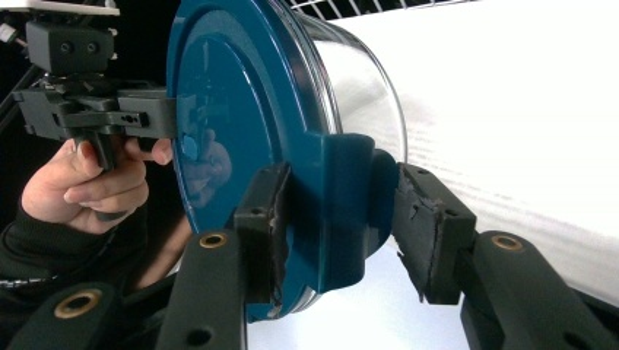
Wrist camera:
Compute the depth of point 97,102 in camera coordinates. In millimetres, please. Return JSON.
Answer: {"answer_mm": 197}
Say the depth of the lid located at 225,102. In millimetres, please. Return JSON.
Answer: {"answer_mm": 137}
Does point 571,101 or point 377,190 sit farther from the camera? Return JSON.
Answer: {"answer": "point 571,101"}
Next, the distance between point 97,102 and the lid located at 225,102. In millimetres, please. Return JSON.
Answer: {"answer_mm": 115}
